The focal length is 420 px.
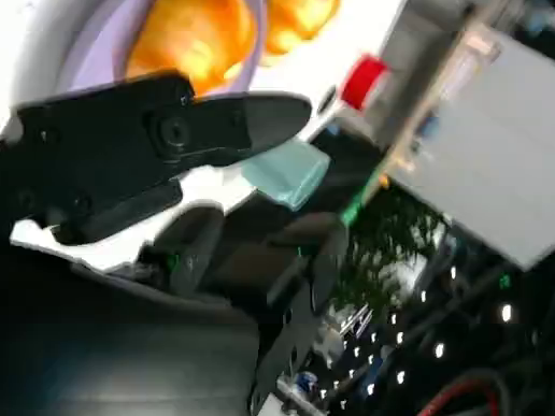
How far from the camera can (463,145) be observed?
2330 mm

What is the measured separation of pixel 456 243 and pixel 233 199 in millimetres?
4199

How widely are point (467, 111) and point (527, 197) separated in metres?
0.564

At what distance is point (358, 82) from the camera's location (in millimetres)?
778

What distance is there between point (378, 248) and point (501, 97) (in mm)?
2356

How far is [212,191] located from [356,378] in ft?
15.982

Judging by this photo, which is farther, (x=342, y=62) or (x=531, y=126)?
(x=531, y=126)

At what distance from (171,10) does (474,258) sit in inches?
181.00

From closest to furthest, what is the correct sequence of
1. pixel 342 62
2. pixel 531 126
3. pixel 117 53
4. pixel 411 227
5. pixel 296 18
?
1. pixel 117 53
2. pixel 296 18
3. pixel 342 62
4. pixel 531 126
5. pixel 411 227

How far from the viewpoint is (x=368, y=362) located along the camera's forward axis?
4.803m

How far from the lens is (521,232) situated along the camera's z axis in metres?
2.385

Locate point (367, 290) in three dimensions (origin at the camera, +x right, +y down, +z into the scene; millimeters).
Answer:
(951, 884, 4475)

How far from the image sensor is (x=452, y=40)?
2157 mm

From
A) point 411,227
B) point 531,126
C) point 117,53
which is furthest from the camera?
point 411,227

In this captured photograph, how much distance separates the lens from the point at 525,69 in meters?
1.999

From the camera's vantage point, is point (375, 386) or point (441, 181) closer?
point (441, 181)

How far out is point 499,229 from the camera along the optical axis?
245.8cm

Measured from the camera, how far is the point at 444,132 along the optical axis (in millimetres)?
2351

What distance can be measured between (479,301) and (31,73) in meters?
4.841

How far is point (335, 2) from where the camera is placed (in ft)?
1.315

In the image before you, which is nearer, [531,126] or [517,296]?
[531,126]

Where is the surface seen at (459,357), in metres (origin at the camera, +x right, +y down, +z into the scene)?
(1.967, 1.620, 4.516)

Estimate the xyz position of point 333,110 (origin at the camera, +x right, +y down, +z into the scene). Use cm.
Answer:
(10.8, -18.8, 82.1)
